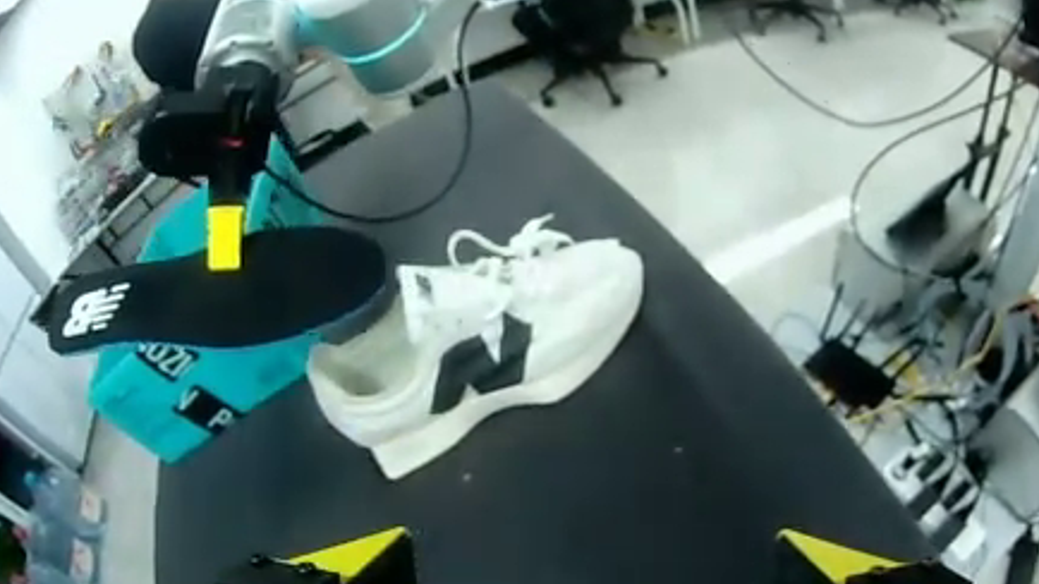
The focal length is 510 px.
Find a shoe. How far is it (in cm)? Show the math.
Position in the image: (513, 326)
Edge pixels: (447, 266), (515, 406)
Size in the image = √((515 - 447)² + (406 - 266)²) = 156 px
Actual size ≈ 12.3 cm
Distance from the camera = focal length × actual size / size in the image = 510 × 12.3 / 156 = 40.2 cm
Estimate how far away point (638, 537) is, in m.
0.328
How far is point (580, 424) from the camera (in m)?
0.391
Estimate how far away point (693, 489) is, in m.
0.340
